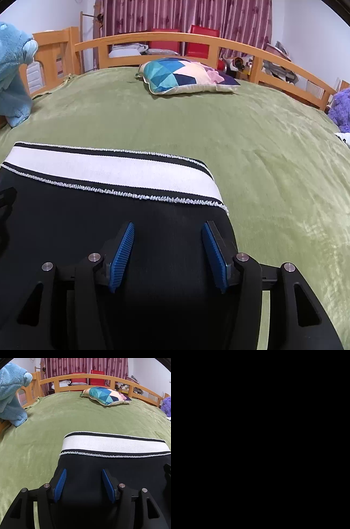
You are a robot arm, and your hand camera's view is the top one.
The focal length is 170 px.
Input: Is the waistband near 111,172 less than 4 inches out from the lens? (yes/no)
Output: no
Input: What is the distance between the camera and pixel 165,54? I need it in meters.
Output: 1.391 meters
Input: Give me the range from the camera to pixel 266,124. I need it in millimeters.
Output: 409 millimeters
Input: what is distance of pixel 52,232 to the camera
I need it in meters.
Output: 0.103 meters
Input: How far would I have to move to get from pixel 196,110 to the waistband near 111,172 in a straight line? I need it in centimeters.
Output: 34.2 centimeters
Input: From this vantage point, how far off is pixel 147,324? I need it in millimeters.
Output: 65 millimeters
